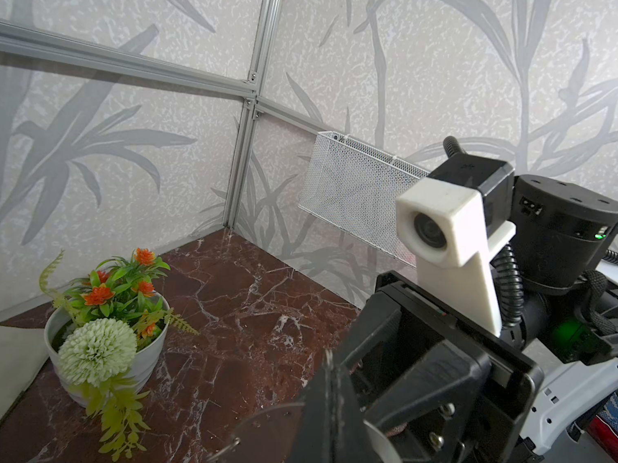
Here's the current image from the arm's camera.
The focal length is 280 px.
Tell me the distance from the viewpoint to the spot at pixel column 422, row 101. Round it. 24 in
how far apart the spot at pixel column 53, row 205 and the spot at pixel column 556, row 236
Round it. 27 in
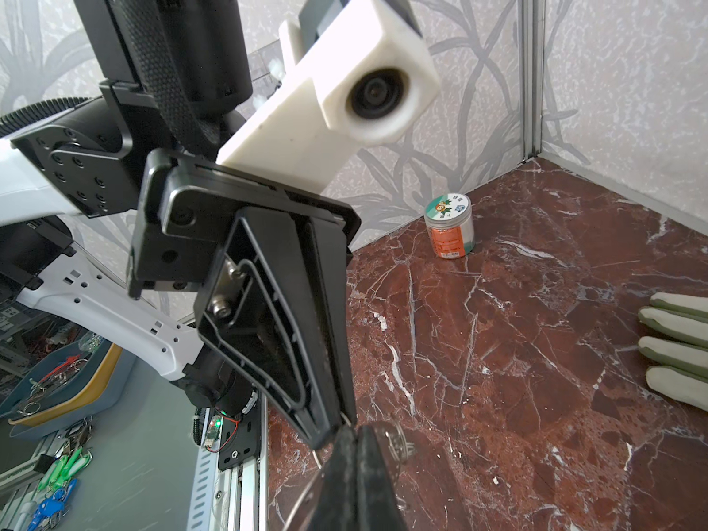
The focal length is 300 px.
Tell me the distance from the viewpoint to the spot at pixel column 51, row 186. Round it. 7 in
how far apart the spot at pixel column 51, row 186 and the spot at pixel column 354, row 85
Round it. 8 in
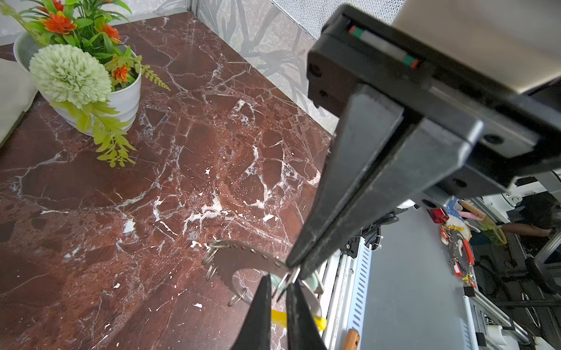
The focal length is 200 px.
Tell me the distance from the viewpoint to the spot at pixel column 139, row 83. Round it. 12 in
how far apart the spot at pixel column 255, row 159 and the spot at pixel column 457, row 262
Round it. 29 in
